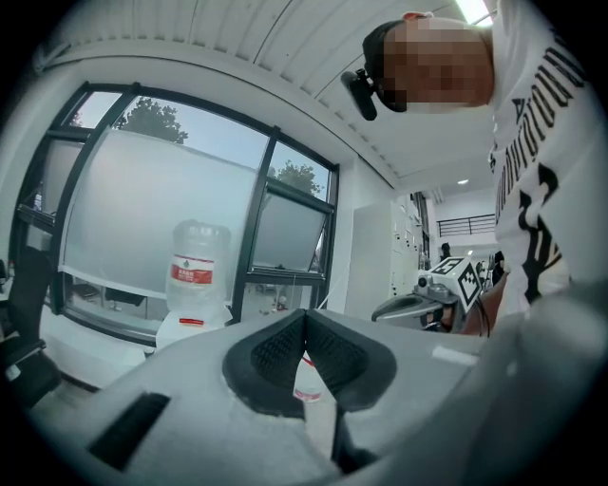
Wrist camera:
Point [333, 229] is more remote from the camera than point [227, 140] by 0.55 metres.
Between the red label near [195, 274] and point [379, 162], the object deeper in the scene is point [379, 162].
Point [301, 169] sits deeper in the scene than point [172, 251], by 1.11 metres.
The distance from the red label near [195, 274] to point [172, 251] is 0.16 metres.
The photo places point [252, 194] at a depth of 1.19 metres.
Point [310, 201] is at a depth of 1.51 metres.
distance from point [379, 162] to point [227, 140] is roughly 2.08 metres
